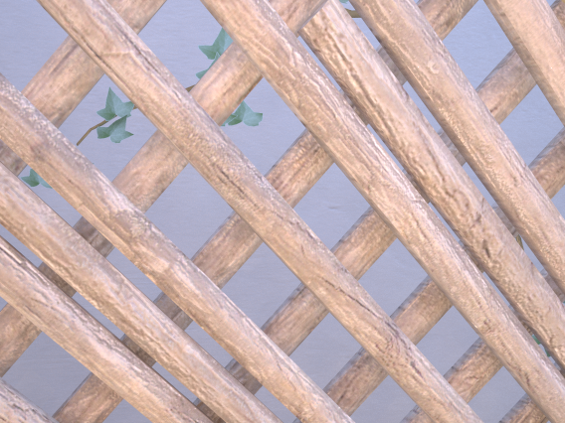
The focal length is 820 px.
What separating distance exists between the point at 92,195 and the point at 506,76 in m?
0.35

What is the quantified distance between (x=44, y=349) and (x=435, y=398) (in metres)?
1.57

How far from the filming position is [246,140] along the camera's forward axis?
2117 millimetres

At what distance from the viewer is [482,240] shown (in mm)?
685

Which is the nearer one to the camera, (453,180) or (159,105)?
(159,105)

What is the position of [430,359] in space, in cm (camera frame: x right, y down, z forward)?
(38, 36, 218)

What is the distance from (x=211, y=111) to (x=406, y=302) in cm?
22

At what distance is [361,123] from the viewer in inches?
26.1

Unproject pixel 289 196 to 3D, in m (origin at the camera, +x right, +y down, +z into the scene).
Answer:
(0.01, -0.01, 0.71)

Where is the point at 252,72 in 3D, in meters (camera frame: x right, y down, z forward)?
(-0.02, -0.09, 0.70)

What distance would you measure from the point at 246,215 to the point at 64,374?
1569 millimetres

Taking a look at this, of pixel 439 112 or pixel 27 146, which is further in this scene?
pixel 439 112

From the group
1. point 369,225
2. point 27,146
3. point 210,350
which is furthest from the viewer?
point 210,350

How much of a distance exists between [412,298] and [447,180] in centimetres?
12

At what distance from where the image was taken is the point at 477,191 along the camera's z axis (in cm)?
69

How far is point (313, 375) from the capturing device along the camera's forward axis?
2148 mm

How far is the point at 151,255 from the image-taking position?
625 millimetres

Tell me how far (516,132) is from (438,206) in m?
1.58

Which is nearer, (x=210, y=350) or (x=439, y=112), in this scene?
(x=439, y=112)

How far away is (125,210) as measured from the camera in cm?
62

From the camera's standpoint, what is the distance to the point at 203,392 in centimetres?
64

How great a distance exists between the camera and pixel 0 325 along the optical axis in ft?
2.18

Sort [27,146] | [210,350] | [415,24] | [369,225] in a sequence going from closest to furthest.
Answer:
[27,146] → [415,24] → [369,225] → [210,350]
